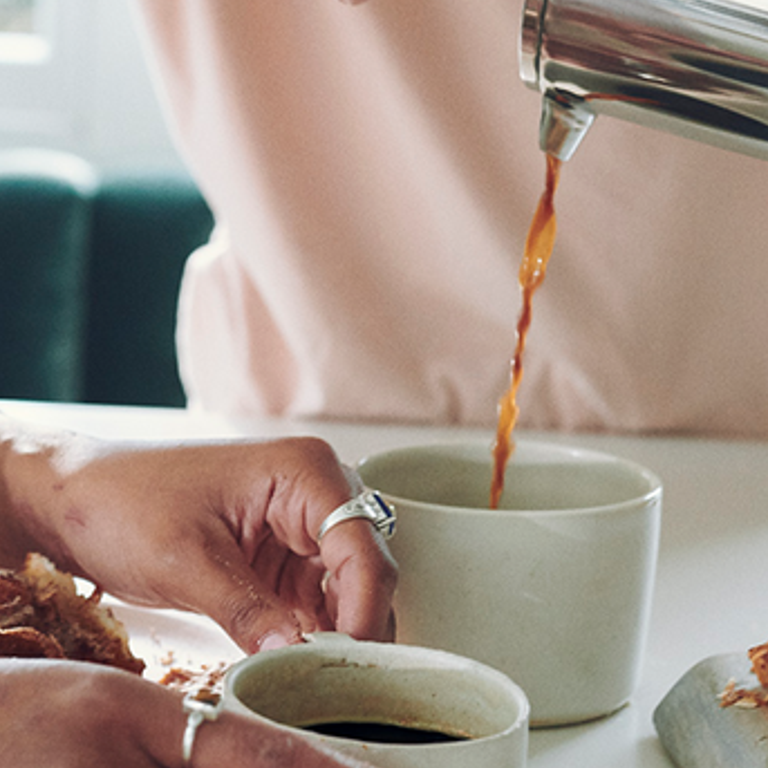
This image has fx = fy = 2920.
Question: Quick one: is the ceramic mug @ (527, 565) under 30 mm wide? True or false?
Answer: false

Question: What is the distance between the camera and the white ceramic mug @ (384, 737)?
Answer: 811 mm

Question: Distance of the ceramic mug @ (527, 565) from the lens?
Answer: 890 mm

